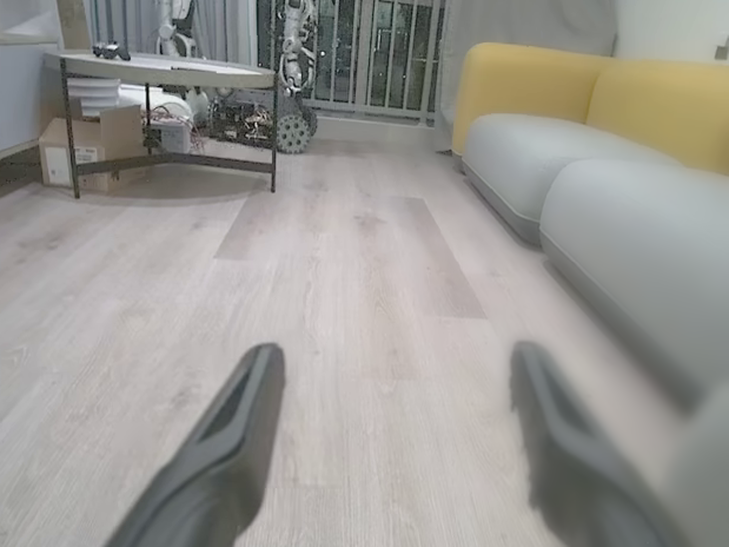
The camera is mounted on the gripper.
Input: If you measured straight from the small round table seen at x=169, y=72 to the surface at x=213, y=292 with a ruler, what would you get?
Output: 3.1 ft
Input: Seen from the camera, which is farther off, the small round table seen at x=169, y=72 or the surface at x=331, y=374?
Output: the small round table seen at x=169, y=72
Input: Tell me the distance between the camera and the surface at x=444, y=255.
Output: 6.0 ft
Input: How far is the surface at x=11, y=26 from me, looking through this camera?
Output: 7.9 ft
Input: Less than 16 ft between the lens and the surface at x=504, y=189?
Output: yes
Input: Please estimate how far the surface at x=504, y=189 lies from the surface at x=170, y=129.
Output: 5.1 ft
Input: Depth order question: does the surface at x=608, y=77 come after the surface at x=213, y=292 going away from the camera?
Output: yes
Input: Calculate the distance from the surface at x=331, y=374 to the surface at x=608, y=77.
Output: 7.3 ft
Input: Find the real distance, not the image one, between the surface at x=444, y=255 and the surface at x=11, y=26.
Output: 6.6 ft
